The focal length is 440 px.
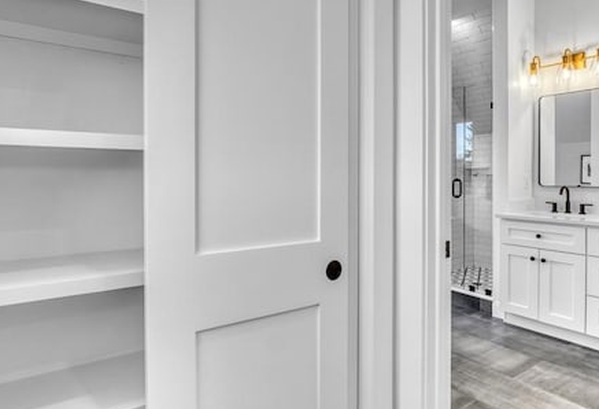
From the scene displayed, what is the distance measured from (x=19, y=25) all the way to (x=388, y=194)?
1.25 m

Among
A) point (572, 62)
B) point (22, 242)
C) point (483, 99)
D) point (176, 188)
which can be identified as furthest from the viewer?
point (483, 99)

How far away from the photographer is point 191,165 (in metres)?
1.14

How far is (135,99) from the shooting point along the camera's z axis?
1587 millimetres

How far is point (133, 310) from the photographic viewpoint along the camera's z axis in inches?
62.7

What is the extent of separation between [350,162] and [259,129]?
36 centimetres

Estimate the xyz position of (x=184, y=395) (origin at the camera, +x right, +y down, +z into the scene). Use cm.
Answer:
(-29, 49, 115)

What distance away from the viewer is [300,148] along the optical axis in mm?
1330

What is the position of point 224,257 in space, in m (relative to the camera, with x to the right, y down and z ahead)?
(-0.20, 0.14, 1.20)

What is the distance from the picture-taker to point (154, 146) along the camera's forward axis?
108 centimetres

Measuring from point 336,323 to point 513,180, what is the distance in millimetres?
2764

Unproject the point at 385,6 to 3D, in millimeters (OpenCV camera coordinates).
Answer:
(290, -662, 1454)

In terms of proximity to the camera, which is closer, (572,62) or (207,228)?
(207,228)

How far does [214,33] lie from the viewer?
1169 millimetres

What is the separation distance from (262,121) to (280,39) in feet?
0.82

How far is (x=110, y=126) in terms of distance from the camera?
1545mm

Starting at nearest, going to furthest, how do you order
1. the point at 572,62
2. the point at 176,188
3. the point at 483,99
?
1. the point at 176,188
2. the point at 572,62
3. the point at 483,99

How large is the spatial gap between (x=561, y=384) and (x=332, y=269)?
6.44 feet

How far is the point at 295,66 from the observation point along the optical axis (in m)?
1.31

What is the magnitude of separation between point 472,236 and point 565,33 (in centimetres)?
191

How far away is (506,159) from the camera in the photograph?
3.54m

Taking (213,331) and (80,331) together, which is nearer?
(213,331)

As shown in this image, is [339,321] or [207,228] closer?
[207,228]
